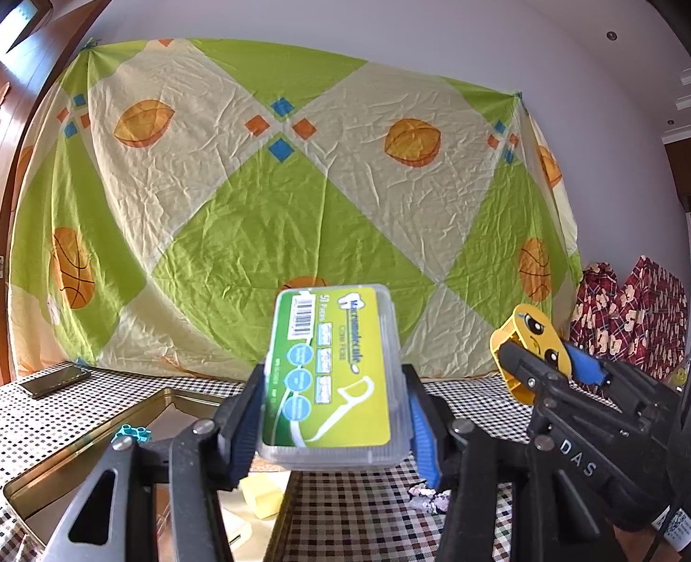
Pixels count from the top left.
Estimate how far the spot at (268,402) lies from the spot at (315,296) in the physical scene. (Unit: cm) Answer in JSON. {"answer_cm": 5.1}
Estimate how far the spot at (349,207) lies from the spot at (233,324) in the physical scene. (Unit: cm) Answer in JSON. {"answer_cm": 29.2}
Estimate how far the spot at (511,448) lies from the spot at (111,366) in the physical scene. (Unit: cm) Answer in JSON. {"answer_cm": 61.3}
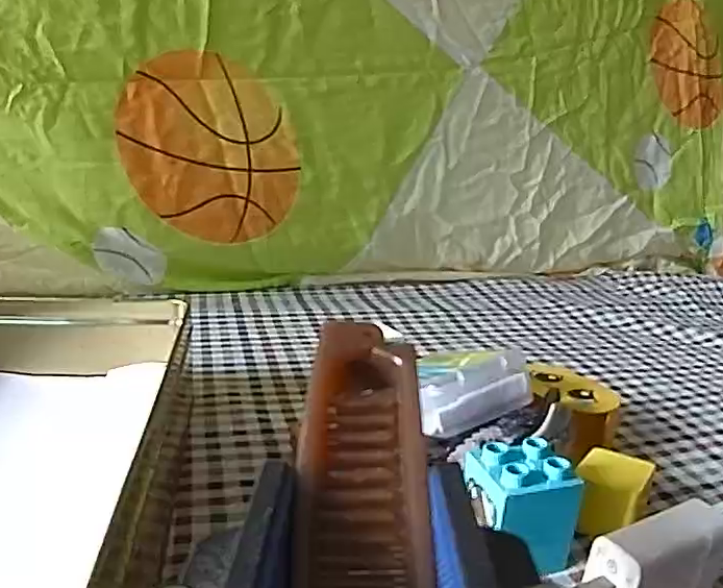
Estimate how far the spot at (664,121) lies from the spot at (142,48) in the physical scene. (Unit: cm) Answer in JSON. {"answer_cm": 55.7}
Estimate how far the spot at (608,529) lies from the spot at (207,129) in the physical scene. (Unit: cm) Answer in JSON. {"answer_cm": 41.5}
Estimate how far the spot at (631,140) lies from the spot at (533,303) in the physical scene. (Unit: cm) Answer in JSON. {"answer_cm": 24.7}
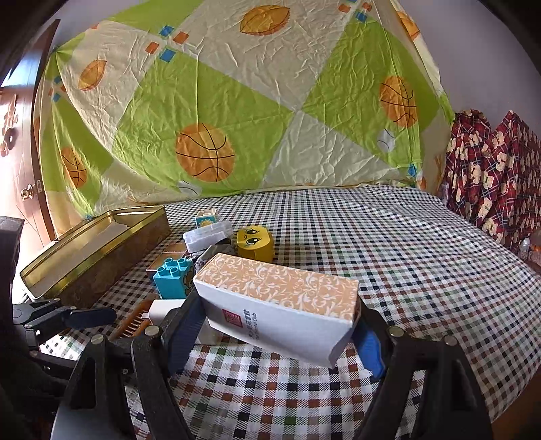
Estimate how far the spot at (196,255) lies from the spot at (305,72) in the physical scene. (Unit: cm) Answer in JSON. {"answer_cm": 49.0}
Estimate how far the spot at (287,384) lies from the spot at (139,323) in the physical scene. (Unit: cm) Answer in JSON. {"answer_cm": 13.5}
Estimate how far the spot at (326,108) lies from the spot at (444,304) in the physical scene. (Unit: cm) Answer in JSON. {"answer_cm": 48.4}
